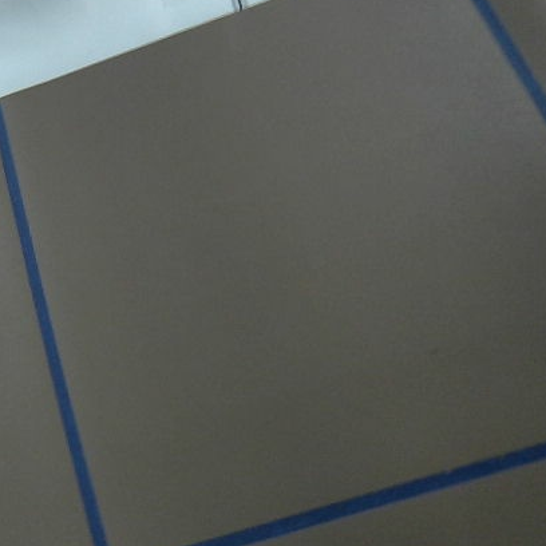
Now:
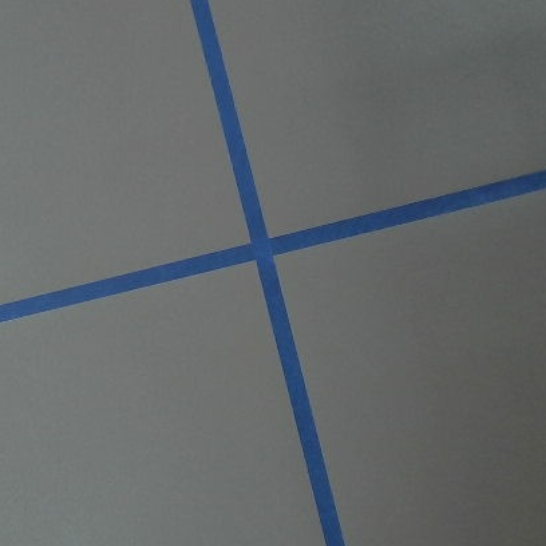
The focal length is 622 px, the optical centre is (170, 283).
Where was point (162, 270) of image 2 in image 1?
out of view
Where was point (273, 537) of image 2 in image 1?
out of view
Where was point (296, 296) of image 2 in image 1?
out of view
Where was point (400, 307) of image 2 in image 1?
out of view
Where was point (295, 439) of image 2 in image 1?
out of view
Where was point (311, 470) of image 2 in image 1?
out of view
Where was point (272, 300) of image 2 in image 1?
out of view
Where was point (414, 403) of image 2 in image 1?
out of view
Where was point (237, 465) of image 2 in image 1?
out of view
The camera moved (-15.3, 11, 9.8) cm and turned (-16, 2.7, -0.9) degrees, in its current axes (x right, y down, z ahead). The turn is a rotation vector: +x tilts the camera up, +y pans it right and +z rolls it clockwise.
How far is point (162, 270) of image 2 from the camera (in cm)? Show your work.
Same point in image 1: out of view, so can't triangulate
Depth ≈ 35.9 cm
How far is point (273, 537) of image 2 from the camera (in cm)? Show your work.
Same point in image 1: out of view, so can't triangulate
Depth ≈ 34.8 cm
